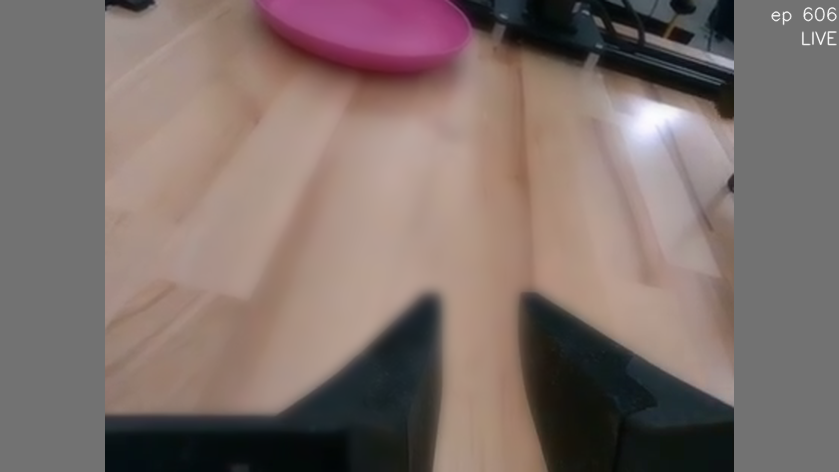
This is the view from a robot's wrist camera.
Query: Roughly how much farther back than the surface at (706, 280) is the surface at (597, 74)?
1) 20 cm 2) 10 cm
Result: 1) 20 cm
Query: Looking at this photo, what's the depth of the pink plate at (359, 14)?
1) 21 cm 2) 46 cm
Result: 2) 46 cm
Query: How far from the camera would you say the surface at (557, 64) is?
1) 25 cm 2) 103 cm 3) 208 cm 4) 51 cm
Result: 4) 51 cm
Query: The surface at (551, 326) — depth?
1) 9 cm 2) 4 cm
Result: 1) 9 cm
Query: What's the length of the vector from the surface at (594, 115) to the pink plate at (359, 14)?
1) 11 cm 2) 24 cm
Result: 2) 24 cm
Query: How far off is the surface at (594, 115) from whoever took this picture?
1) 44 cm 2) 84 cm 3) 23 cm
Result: 1) 44 cm
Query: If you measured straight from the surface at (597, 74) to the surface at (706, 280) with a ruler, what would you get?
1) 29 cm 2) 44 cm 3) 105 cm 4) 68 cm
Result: 1) 29 cm
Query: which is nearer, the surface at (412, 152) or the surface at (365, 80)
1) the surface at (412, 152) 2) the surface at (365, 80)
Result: 1) the surface at (412, 152)
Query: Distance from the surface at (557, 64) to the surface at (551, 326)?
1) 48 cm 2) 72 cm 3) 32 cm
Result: 1) 48 cm
